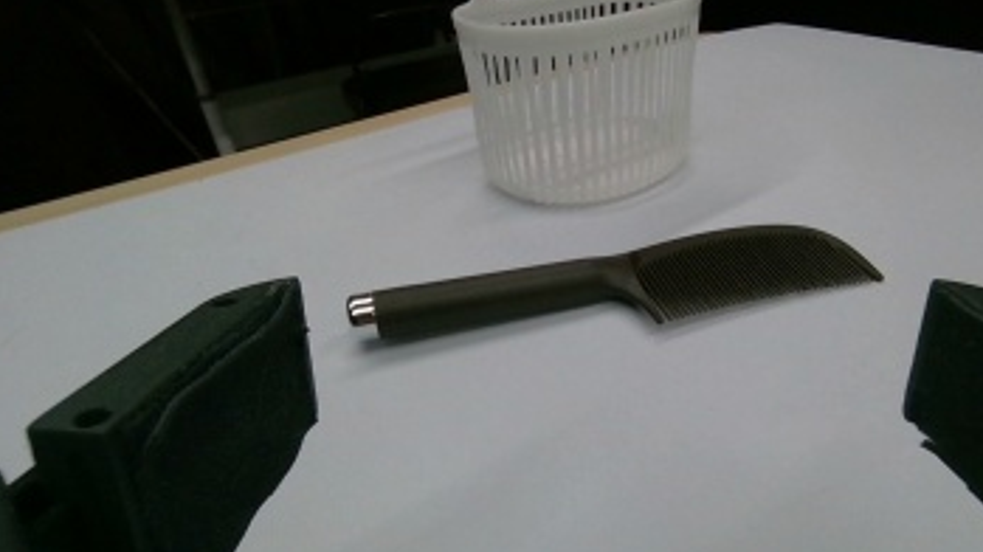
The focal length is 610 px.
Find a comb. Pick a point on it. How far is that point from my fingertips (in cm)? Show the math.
Where the fingertips would meet: pixel (621, 309), depth ≈ 11.2 cm
Comb: pixel (609, 285), depth ≈ 25.1 cm
Forward = object depth - fingertip depth = 25.1 - 11.2 = 13.9 cm
Right of the fingertips ≈ 0.8 cm
Down from the fingertips ≈ -0.7 cm
Straight-line distance = √(forward² + right² + down²) = √(13.9² + 0.8² + (-0.7)²) = 13.9 cm
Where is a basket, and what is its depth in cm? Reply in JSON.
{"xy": [578, 85], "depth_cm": 28.6}
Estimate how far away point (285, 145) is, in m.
0.495
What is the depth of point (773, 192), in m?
0.332
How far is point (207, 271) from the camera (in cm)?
28.8
